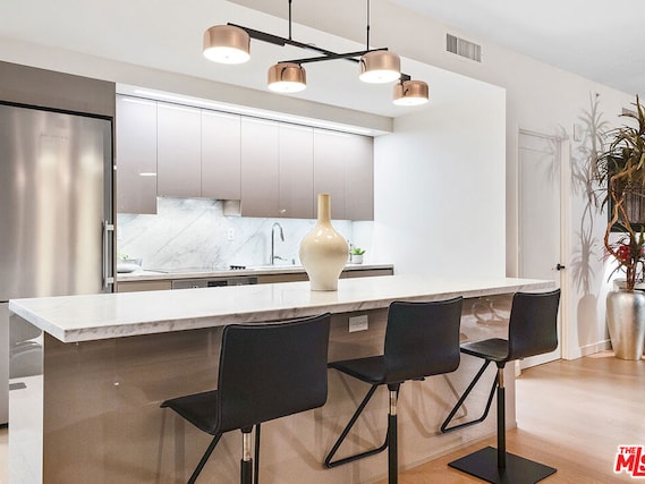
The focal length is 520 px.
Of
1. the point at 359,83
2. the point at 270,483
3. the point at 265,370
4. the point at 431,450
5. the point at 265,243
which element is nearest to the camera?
the point at 265,370

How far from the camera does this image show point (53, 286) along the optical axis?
11.6ft

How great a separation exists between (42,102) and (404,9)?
261 centimetres

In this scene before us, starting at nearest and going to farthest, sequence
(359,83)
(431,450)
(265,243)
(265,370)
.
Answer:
(265,370) → (431,450) → (359,83) → (265,243)

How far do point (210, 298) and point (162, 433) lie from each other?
57 cm

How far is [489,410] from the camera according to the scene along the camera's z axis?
334 cm

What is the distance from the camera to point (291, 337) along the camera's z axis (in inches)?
68.6

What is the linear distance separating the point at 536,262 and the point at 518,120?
1418mm

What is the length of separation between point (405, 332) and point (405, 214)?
3448 mm

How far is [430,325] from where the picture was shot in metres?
2.27

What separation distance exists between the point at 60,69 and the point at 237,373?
9.71 feet

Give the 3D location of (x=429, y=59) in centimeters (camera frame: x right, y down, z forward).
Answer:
(80, -137, 395)

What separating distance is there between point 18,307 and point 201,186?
2757 mm

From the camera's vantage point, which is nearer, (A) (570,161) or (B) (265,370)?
(B) (265,370)

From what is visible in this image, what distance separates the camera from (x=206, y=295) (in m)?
2.39

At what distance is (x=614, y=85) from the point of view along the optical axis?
5.98 meters

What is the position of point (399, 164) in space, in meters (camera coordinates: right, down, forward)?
(0.82, -0.83, 5.60)

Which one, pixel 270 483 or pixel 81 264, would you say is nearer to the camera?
pixel 270 483

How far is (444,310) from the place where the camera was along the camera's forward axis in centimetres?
232

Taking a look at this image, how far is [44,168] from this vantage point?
3.49 meters

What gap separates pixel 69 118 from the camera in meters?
3.60

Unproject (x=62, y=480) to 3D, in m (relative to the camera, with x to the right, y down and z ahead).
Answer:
(-0.90, 0.82, 1.77)

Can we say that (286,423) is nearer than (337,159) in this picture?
Yes
